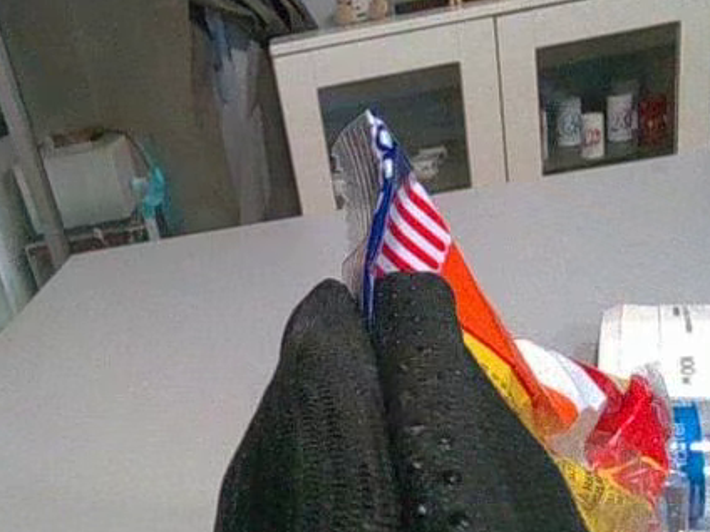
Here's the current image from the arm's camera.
<question>Of the two, point <451, 106> and point <625, 323>, which is closest to the camera?</question>
<answer>Point <625, 323></answer>
<question>Determine whether point <320, 121> is positioned farther from the camera than point <417, 258>. True or false?</question>
<answer>True</answer>
<question>Distance of point <493, 77> from the lens? Roughly is fine.</question>
<answer>1.09 metres</answer>
